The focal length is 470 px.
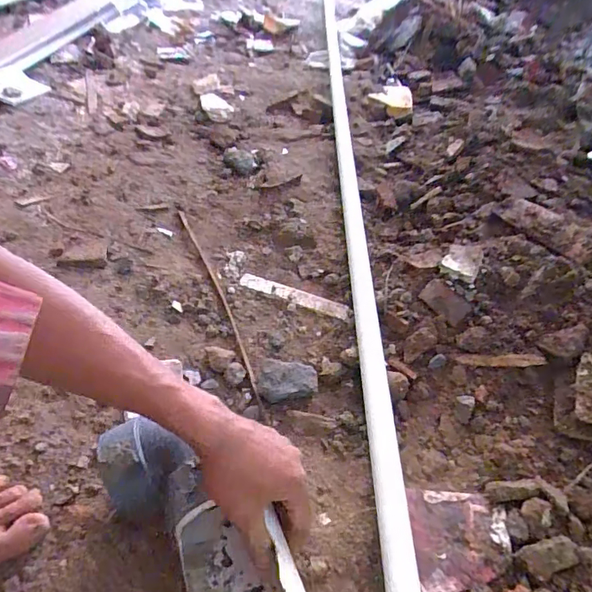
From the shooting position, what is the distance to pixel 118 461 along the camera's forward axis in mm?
438

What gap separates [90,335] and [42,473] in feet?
0.871

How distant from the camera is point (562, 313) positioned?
608 millimetres

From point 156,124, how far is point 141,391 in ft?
2.892

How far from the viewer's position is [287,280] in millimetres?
756

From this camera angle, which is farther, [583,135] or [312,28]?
[312,28]

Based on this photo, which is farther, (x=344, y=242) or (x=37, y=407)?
(x=344, y=242)

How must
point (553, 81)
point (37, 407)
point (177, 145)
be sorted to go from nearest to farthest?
point (37, 407) → point (177, 145) → point (553, 81)

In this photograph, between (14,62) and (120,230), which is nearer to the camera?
(120,230)

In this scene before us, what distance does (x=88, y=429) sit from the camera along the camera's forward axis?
56.2cm

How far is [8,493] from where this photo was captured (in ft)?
1.586

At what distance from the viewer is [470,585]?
462 millimetres

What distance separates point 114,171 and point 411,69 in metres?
0.938

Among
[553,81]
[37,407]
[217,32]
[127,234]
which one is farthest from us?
[217,32]

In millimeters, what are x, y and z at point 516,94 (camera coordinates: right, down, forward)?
(554, -505, 1190)

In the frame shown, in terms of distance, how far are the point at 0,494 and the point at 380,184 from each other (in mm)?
781

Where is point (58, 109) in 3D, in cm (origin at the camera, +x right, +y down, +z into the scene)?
(-54.3, -42.7, 108.5)

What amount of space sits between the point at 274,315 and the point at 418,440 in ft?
0.884

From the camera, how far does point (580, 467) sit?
1.639ft

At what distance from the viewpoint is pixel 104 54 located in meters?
1.274

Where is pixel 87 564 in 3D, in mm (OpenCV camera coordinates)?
(-199, 256, 453)

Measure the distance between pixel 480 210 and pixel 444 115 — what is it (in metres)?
0.518

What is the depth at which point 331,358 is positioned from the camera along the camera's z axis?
660 mm
